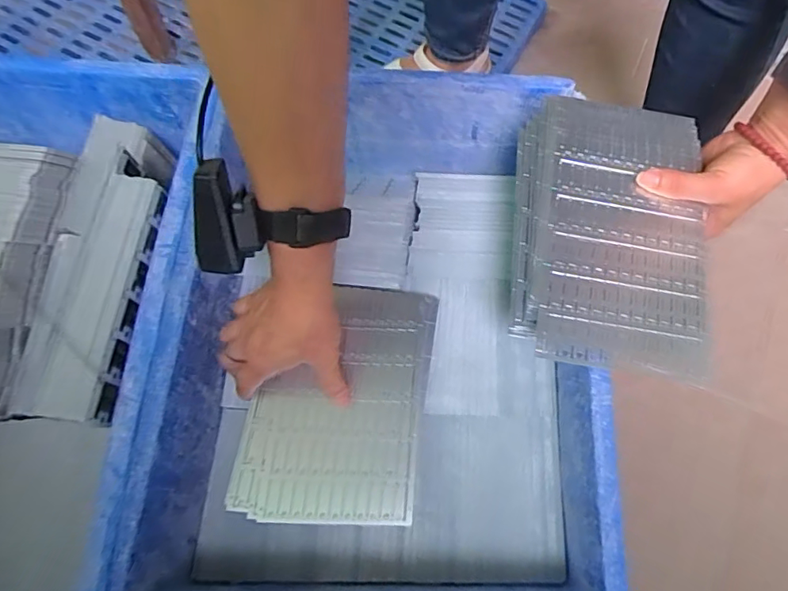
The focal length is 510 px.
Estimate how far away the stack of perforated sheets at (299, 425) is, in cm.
44.3
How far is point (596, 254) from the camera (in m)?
0.385
